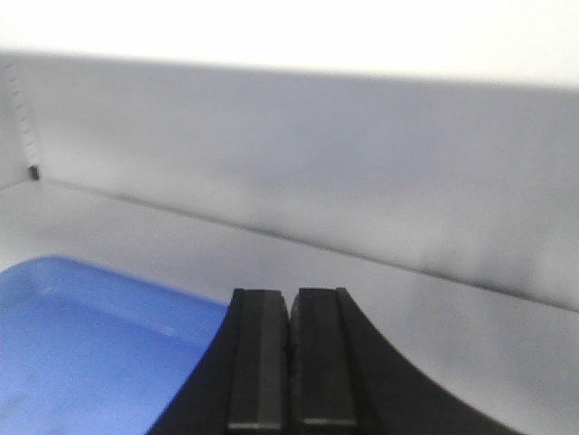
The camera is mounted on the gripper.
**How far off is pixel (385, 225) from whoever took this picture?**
49.3cm

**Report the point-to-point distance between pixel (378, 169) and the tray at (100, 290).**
30.3cm

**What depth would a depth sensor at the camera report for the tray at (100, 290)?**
43.4cm

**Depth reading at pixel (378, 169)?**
47.2cm

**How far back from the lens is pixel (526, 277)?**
44.3cm

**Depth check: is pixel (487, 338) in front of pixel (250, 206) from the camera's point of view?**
Yes

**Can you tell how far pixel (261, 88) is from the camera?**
50.0cm

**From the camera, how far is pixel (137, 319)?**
41.6cm

